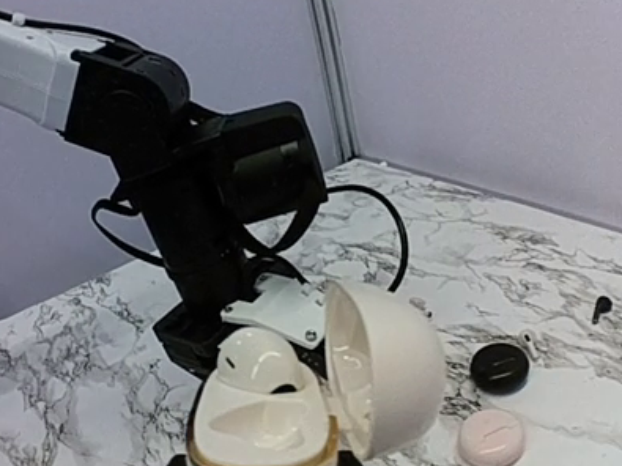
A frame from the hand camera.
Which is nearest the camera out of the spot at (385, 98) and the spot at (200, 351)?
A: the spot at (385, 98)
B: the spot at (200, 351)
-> B
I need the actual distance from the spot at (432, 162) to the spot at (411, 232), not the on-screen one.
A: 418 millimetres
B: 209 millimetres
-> B
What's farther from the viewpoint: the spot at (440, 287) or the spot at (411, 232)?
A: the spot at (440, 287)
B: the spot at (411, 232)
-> B
